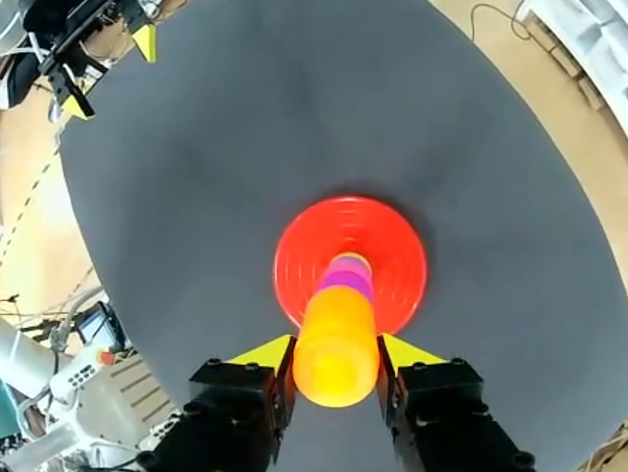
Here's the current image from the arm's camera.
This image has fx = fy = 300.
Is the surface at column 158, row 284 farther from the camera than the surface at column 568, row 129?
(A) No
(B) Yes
A
